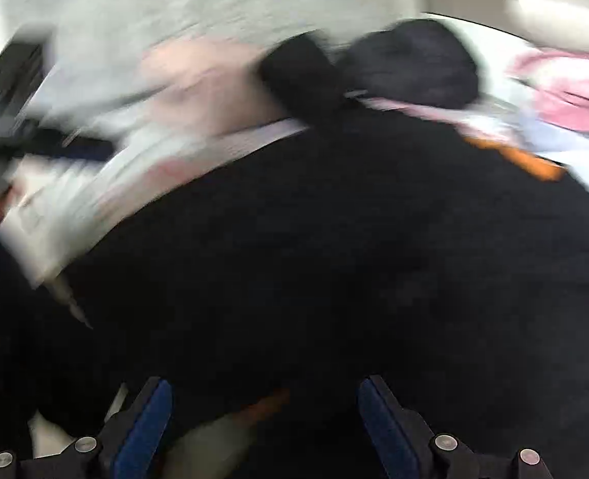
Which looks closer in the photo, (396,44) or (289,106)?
(289,106)

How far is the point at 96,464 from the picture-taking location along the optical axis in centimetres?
5.4

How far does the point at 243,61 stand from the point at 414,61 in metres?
0.49

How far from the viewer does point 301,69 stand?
1.566 ft

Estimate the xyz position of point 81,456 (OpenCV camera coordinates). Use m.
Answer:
(-0.056, 0.055, 0.054)

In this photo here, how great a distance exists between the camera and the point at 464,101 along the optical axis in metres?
0.80

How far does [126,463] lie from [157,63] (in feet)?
2.15

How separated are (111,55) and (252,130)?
459 millimetres

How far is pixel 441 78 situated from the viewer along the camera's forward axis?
71.7cm

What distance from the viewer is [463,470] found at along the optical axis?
56 mm

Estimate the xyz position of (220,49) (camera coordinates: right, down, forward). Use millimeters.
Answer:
(-121, -350, 486)

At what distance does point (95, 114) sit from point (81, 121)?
0.125 feet

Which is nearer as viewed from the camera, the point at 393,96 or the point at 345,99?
the point at 345,99

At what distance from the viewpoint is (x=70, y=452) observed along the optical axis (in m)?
0.05

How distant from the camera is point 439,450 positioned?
0.214 feet

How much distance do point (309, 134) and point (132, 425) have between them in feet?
1.33

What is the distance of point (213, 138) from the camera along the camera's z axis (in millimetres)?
496

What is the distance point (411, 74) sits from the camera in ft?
2.37

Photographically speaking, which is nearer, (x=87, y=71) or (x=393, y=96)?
(x=87, y=71)

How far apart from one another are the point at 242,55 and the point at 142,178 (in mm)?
294

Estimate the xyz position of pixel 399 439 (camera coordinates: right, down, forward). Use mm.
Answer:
(32, 56, 74)
